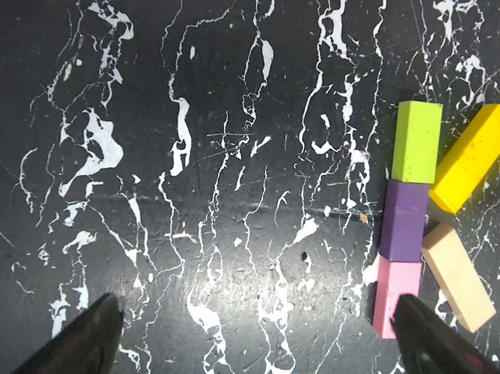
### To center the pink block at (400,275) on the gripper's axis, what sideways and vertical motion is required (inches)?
right by 4.4 and down by 3.8

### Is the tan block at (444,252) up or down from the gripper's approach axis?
down

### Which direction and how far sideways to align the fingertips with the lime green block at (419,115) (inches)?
right by 4.9

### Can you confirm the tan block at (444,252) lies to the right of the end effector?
Yes.

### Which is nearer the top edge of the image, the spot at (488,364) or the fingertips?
The fingertips.

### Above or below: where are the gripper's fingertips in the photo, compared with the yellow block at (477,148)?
Below.

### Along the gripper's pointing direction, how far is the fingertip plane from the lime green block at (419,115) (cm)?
14.6

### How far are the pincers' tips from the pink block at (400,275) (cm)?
17.7

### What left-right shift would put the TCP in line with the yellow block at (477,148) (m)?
right by 0.179

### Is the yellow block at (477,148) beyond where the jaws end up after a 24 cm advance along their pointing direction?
No.

